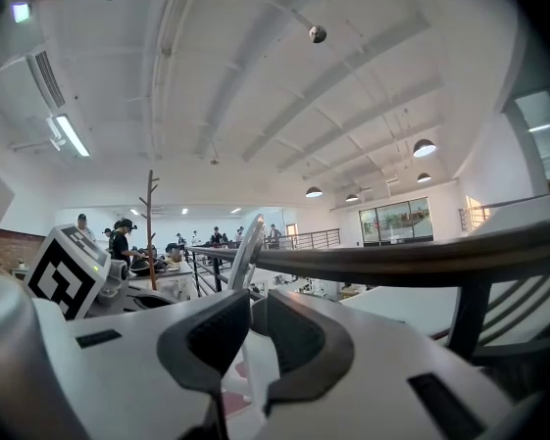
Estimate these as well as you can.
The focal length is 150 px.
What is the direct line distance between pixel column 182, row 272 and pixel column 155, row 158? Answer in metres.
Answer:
3.485 metres
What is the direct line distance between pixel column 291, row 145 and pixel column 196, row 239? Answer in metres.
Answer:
4.411 metres
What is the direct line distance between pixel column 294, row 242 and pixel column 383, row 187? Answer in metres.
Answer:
3.867 metres
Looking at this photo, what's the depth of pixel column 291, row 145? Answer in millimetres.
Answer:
4191 millimetres
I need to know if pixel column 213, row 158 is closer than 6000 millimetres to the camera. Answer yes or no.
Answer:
yes
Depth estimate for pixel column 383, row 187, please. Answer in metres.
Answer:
4.749 metres
